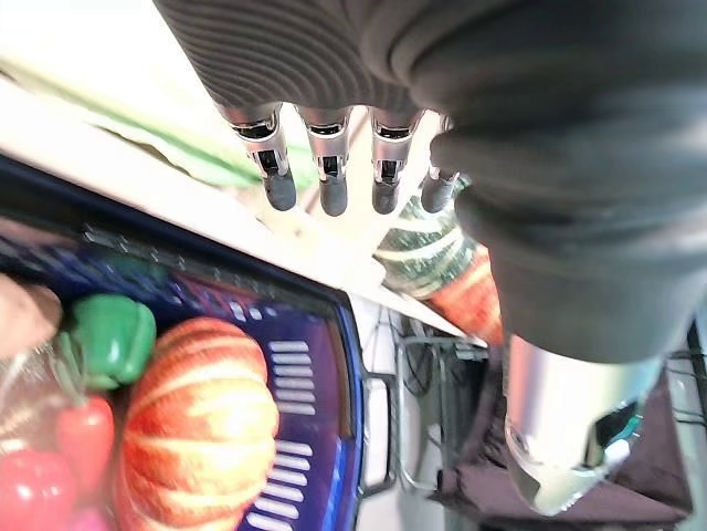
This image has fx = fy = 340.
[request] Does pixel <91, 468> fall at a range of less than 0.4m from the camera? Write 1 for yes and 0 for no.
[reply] 1
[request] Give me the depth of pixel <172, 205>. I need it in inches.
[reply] 6.1
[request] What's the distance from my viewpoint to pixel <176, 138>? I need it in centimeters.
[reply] 19.2
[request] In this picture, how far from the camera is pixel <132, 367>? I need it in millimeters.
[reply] 302
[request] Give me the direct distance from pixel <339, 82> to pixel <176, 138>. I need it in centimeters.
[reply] 15.5
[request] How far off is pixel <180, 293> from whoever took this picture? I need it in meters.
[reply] 0.326
